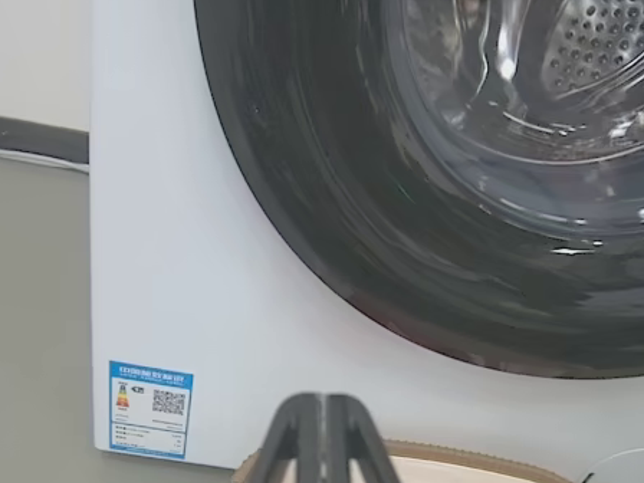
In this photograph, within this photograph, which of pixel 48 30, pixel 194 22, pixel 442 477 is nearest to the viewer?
pixel 194 22

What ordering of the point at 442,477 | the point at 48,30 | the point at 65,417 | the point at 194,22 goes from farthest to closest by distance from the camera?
the point at 48,30 > the point at 65,417 > the point at 442,477 > the point at 194,22

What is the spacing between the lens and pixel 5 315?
0.798m

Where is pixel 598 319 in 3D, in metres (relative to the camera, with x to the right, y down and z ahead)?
(0.193, 0.055, 0.488)

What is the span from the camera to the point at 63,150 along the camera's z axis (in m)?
1.158

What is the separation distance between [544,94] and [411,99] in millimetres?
89

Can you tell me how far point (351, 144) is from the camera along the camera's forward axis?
448mm

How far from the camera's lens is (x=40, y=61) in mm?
1101

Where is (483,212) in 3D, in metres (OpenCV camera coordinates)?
(0.107, -0.019, 0.478)

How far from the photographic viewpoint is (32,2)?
41.43 inches

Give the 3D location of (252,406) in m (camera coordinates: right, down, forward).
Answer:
(-0.061, 0.141, 0.592)

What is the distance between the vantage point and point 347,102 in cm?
43.8

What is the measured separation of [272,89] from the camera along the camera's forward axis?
0.420 m

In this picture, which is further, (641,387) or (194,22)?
(641,387)

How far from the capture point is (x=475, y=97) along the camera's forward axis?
18.37 inches

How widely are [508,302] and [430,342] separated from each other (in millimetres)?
62

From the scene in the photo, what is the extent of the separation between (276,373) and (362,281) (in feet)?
0.450

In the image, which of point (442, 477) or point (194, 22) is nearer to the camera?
point (194, 22)

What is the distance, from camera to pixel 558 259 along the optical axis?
19.00 inches

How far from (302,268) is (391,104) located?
133 millimetres

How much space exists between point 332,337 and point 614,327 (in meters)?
0.207

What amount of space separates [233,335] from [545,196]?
0.253 m

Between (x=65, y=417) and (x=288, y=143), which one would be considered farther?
(x=65, y=417)
